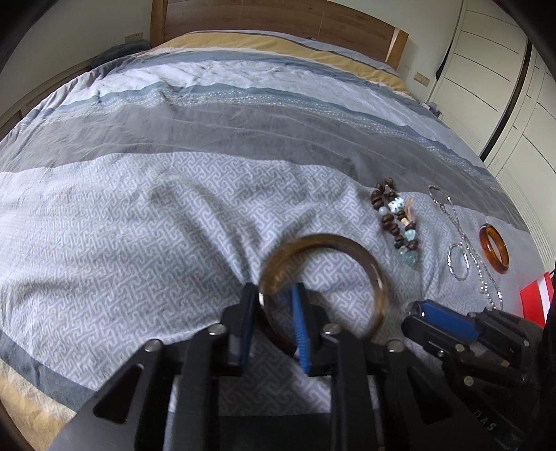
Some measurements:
Question: What distance is pixel (422,345) from the camera at?
Answer: 9.8 centimetres

Question: What distance is pixel (227,96) from the camera at?
Answer: 26.3 centimetres

Question: What distance is pixel (120,313) from the camera at?
Answer: 7.7 centimetres

Question: What distance is pixel (237,248) from the camera at?
Answer: 11.3 centimetres

Question: What distance is pixel (432,99) from the camera at?
Answer: 123.9 centimetres

Question: What distance is pixel (399,324) from the camera at?
Answer: 10.6 centimetres

Question: Give the depth of pixel (436,112) relative to the camera.
Answer: 117.3 centimetres

Question: How far apart are pixel (399,324) and pixel (227,96) in real space, point to point?
Answer: 33.6 centimetres

